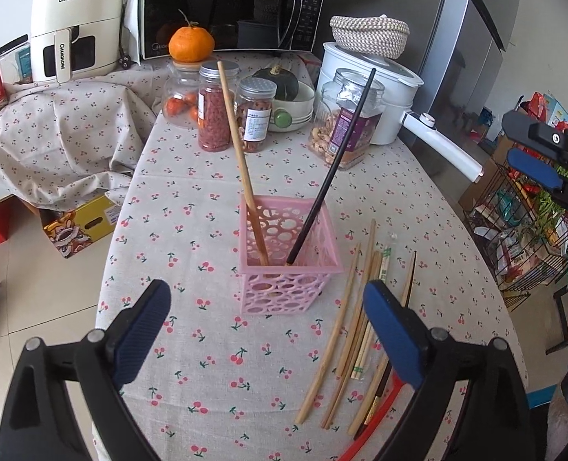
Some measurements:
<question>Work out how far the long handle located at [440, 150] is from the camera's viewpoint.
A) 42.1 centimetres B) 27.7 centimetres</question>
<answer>A</answer>
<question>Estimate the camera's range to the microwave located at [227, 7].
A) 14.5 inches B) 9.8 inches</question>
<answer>A</answer>
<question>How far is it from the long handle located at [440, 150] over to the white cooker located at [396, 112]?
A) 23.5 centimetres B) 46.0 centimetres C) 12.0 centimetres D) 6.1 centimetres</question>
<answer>C</answer>
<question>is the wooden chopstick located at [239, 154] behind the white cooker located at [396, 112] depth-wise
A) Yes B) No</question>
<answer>B</answer>
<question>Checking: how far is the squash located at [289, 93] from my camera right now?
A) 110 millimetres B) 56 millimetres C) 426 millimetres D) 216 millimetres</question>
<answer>C</answer>
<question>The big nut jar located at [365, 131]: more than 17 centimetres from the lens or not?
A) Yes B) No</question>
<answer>A</answer>
